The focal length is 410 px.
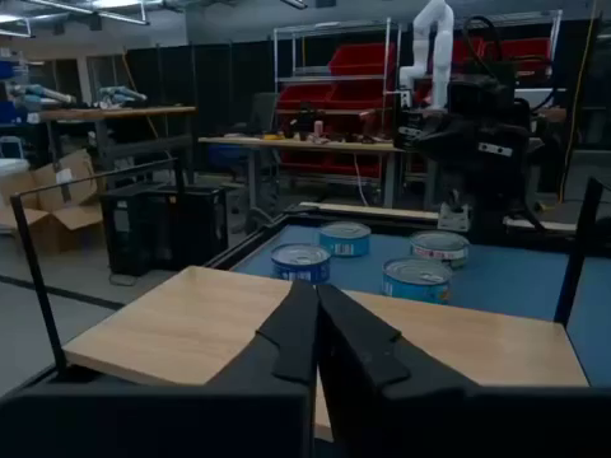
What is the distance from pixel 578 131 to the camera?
4185 millimetres

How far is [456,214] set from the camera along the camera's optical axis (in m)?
0.79

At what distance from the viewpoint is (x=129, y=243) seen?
8.465ft

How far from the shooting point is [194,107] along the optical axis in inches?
160.35

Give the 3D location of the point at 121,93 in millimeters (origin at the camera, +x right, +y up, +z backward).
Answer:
(-1755, 1293, -3828)

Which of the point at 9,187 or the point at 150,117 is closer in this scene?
the point at 9,187

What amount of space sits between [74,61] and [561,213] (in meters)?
5.12

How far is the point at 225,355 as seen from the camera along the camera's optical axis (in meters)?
0.33

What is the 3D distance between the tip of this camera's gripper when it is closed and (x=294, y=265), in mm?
442

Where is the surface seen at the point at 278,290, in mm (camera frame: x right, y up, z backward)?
(-30, -67, -446)

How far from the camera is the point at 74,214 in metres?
2.96

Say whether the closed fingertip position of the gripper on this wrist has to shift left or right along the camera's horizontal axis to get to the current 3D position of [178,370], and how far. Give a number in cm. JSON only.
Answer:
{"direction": "left", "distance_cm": 10.3}

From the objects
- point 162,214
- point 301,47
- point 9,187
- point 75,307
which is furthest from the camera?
point 301,47

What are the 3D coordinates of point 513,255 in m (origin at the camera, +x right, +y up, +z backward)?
(0.327, -0.041, -0.664)

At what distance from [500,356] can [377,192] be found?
3.31 m

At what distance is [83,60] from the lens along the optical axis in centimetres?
446.0

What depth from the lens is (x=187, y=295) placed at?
43.6 cm

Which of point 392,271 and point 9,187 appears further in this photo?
point 9,187

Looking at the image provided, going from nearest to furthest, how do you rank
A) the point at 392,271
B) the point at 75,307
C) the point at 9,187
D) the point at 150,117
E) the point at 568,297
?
the point at 568,297, the point at 392,271, the point at 75,307, the point at 9,187, the point at 150,117

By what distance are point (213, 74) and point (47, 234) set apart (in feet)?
8.32

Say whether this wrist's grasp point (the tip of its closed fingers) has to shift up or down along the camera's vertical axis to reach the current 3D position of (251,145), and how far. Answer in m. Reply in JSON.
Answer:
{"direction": "up", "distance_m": 0.661}

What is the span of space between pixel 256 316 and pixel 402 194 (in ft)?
11.87

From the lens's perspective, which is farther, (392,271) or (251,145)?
(251,145)

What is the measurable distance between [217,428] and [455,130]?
569mm

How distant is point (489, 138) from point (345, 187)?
3.47m

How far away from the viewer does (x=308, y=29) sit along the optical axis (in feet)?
13.91

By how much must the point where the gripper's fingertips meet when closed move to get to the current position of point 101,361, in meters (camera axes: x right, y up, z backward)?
(-0.171, -0.088, -0.215)
